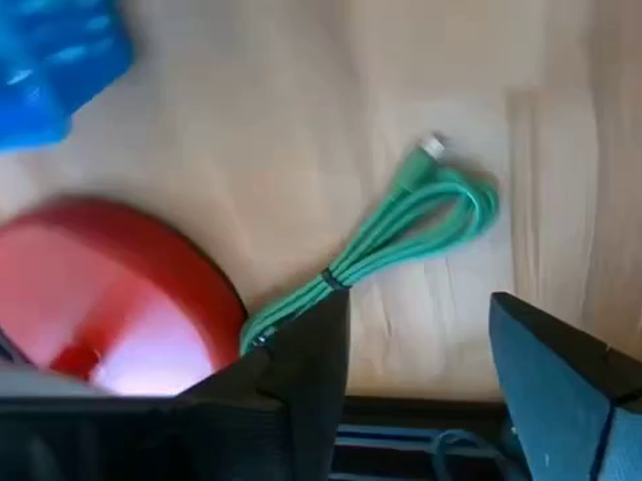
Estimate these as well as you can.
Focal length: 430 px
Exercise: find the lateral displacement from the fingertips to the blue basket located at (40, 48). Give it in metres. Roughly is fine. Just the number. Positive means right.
-0.11

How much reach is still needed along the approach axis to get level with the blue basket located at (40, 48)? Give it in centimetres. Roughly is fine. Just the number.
4

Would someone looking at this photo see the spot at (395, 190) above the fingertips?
yes

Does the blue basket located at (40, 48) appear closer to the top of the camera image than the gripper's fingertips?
yes

